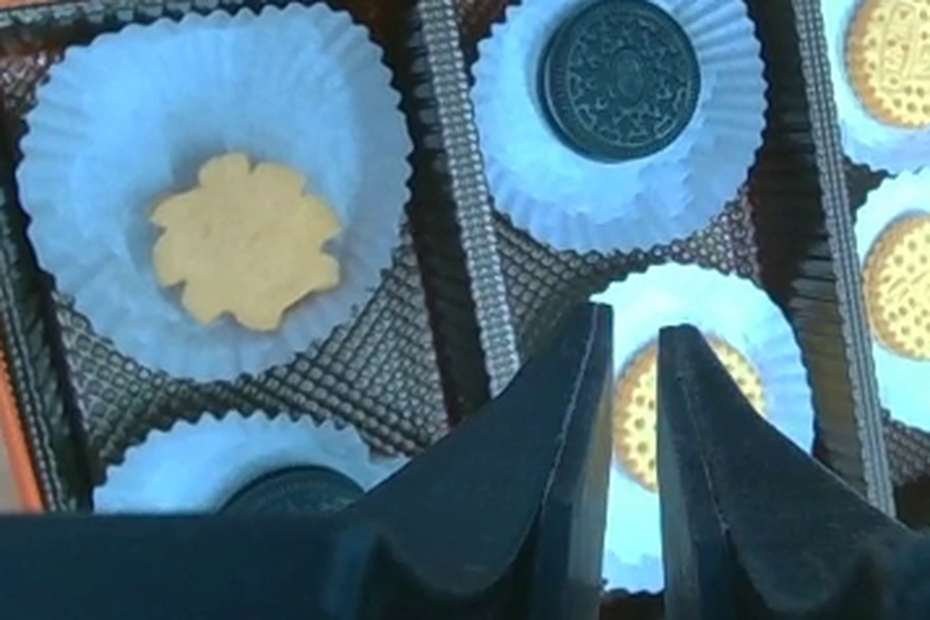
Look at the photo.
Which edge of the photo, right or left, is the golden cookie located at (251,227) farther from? right
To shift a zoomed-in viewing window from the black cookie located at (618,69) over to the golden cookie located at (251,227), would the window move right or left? left
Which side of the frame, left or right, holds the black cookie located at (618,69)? right
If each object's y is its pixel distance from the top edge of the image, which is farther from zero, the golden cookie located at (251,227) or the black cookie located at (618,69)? the golden cookie
